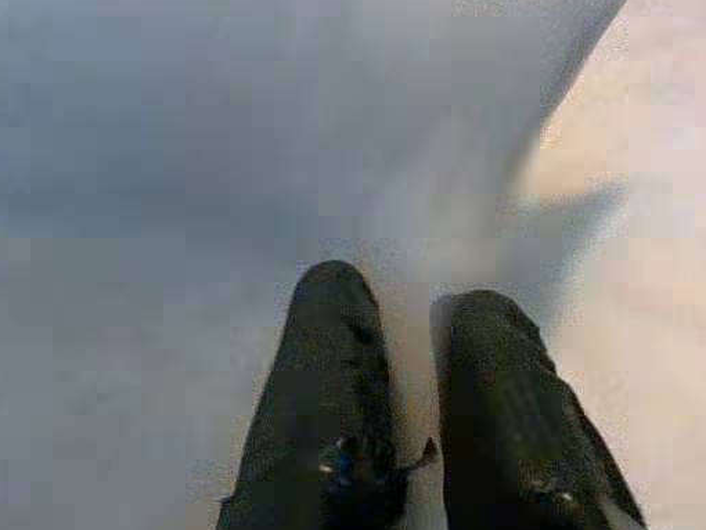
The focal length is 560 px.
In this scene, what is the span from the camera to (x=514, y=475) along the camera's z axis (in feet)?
0.193

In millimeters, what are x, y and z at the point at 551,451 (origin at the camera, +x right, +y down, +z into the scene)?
(21, 20, 60)

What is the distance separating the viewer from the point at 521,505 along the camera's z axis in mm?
58

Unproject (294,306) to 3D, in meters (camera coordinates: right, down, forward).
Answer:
(-0.009, 0.006, 0.082)

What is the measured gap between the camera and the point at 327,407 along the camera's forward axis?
0.062 m

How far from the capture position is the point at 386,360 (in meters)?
0.075

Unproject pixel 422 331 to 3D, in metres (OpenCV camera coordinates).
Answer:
(0.010, 0.010, 0.082)

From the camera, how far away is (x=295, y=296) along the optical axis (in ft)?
0.279

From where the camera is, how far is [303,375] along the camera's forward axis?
0.219ft

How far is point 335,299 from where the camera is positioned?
0.079 m

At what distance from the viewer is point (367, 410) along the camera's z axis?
63mm

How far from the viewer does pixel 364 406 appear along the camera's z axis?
63mm
